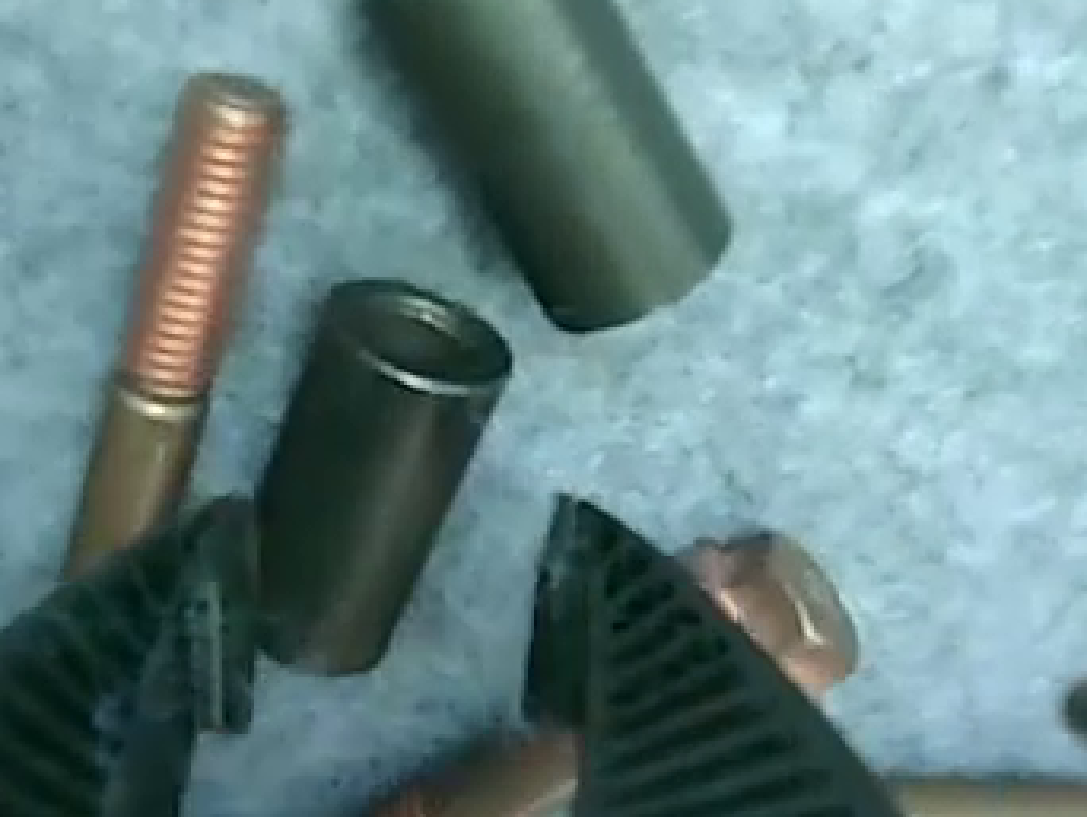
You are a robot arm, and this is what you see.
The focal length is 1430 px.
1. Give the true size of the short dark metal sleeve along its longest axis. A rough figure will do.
4cm
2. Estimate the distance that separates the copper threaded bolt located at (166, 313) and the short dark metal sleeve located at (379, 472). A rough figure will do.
2cm
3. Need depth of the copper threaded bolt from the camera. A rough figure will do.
13cm
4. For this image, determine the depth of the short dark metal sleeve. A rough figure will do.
13cm
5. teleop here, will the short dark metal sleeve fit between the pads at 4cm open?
yes
